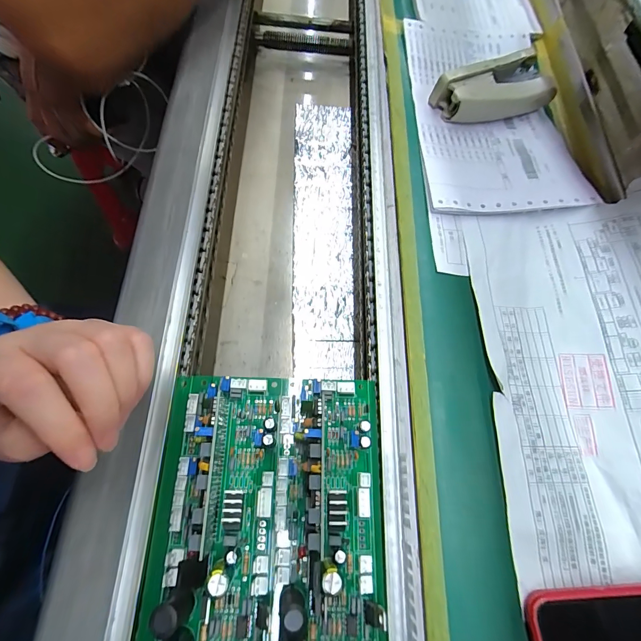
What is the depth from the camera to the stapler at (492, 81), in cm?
33.4
